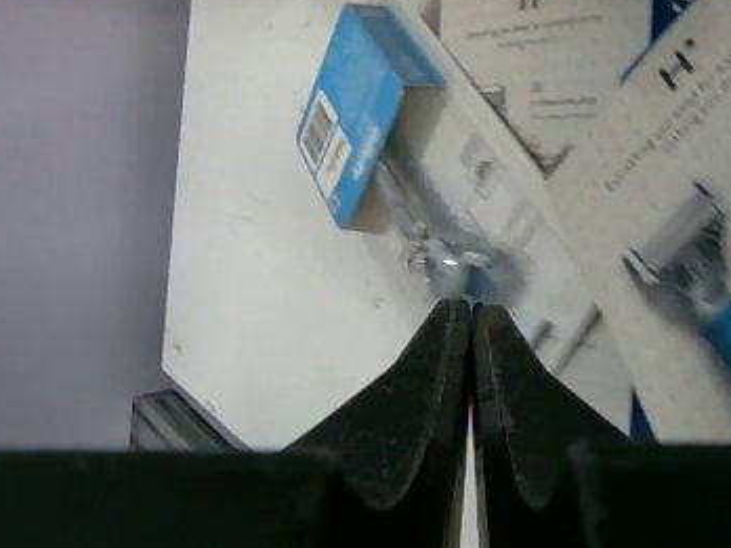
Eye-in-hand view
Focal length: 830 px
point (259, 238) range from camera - 22 inches
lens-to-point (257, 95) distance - 22 inches
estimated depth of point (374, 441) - 3 inches
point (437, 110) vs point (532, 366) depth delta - 9 inches
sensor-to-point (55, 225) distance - 26 inches
